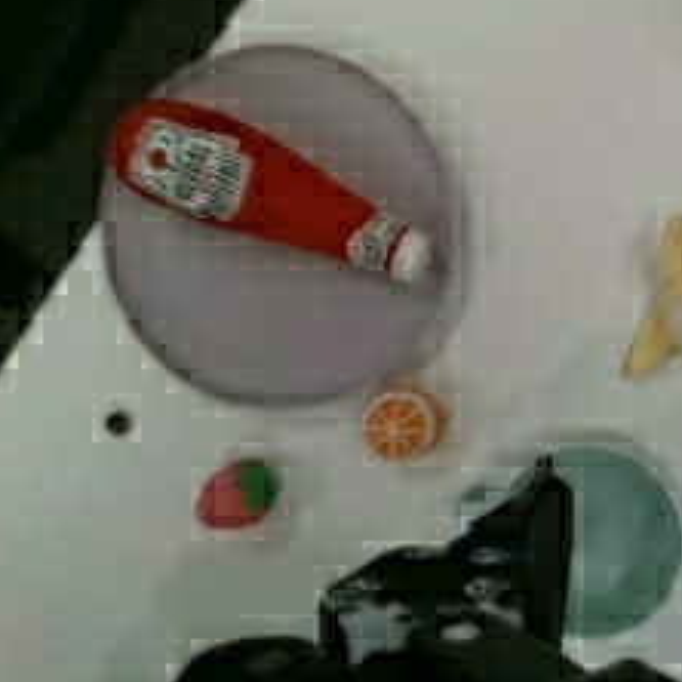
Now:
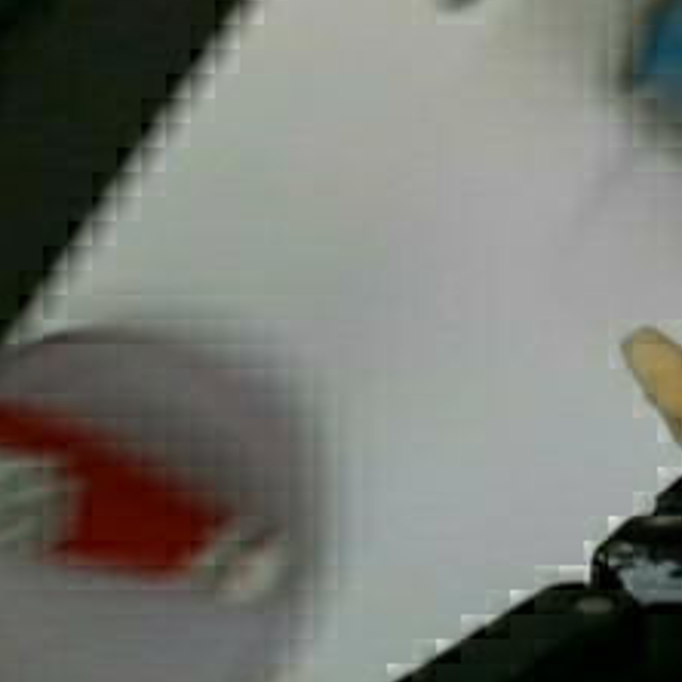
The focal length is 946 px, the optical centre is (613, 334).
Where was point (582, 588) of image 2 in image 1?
on the gripper
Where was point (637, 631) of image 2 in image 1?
on the gripper
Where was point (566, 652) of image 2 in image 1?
on the gripper
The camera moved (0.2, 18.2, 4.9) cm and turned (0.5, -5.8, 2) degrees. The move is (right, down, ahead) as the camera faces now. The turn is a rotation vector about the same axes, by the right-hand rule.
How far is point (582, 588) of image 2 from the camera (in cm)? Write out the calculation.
In image 1: it moves with the camera, so can't triangulate
Depth ≈ 11.3 cm
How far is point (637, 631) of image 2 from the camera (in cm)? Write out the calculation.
In image 1: it moves with the camera, so can't triangulate
Depth ≈ 11.1 cm
